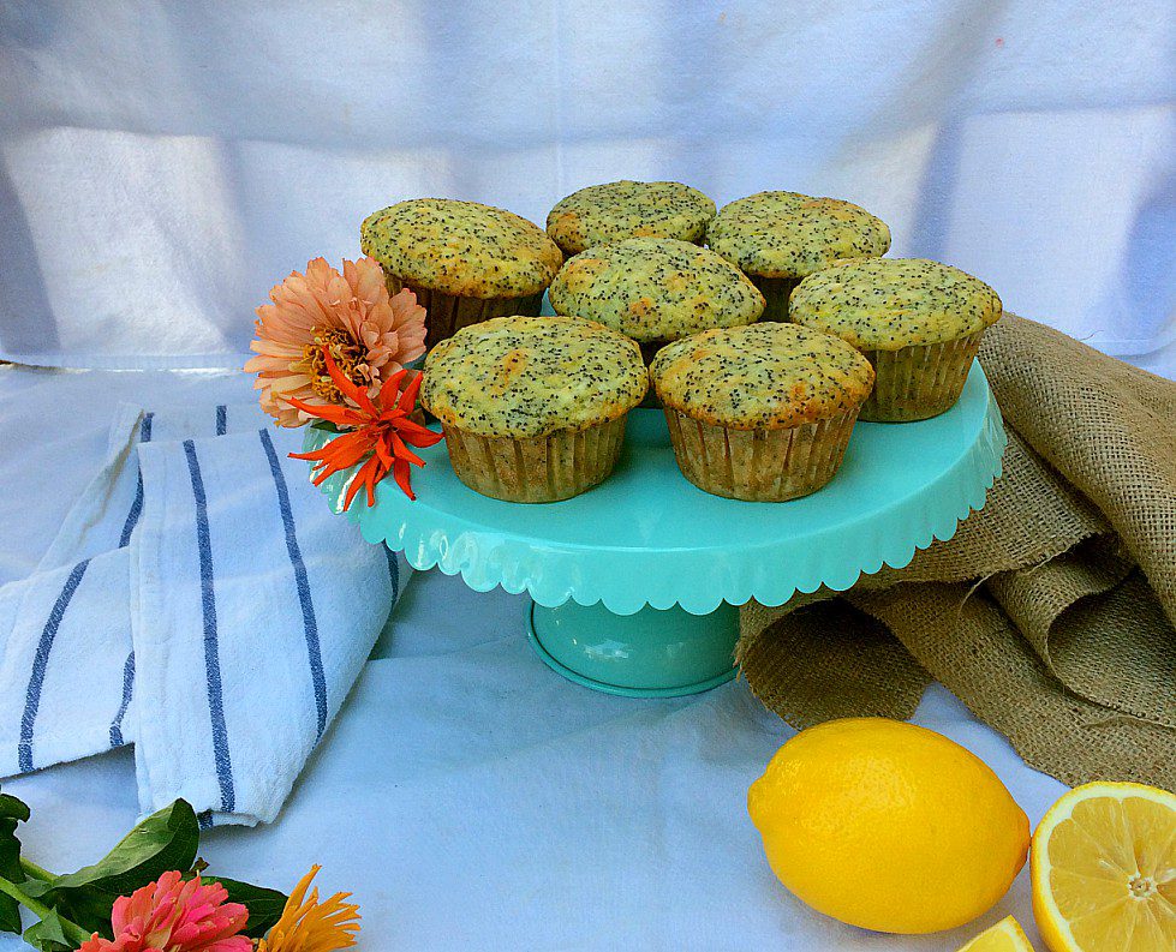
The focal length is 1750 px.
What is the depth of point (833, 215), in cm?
70.4
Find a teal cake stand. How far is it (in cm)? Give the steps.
Location: (686, 540)
Edge pixels: (369, 540), (998, 473)
Apparent size = √((998 - 369)² + (540 - 473)²) = 633 px
Physical size ≈ 20.8 cm
Distance = focal length × physical size / apparent size = 1750 × 20.8 / 633 = 57.5 cm
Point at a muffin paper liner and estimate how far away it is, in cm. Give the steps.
Location: (760, 457)
Edge pixels: (674, 453), (842, 455)
Apparent size = √((842 - 674)² + (455 - 453)²) = 168 px
Physical size ≈ 5.5 cm
Distance = focal length × physical size / apparent size = 1750 × 5.5 / 168 = 57.3 cm
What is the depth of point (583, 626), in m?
0.662
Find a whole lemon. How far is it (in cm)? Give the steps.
Location: (889, 826)
Edge pixels: (752, 785), (1024, 862)
Apparent size = √((1024 - 752)² + (862 - 785)²) = 283 px
Physical size ≈ 8.5 cm
Distance = focal length × physical size / apparent size = 1750 × 8.5 / 283 = 52.6 cm
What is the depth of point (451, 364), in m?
0.594
